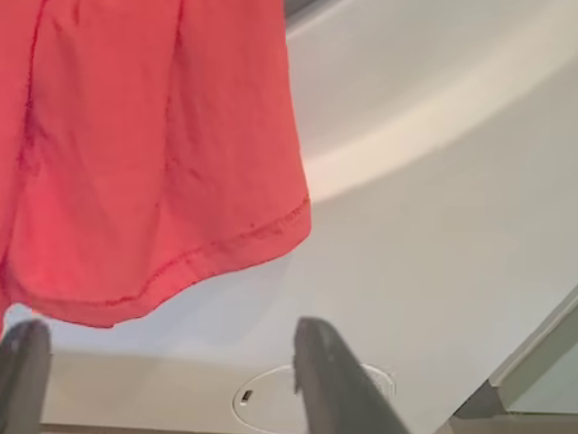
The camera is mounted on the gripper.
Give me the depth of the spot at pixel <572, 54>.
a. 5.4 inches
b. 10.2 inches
b. 10.2 inches
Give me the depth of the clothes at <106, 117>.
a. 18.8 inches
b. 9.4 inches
b. 9.4 inches
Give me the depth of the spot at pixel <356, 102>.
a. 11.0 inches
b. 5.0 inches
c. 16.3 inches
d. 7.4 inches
a. 11.0 inches
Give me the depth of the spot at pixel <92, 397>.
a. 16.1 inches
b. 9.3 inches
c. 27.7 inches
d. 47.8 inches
a. 16.1 inches
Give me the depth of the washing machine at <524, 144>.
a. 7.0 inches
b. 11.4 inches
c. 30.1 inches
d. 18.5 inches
b. 11.4 inches
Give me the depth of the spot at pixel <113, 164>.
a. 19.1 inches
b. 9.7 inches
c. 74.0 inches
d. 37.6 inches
b. 9.7 inches
